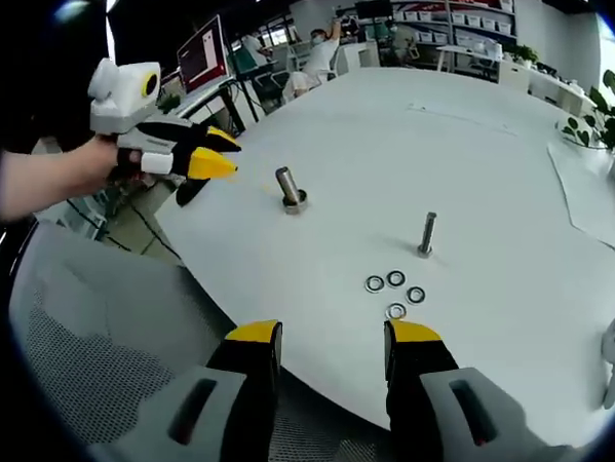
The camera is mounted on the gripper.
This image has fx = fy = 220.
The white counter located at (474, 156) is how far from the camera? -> 0.275 m.
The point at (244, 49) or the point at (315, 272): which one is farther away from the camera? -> The point at (244, 49).
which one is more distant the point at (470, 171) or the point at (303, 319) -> The point at (470, 171).
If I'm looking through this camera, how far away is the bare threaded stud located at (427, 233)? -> 0.184 m.
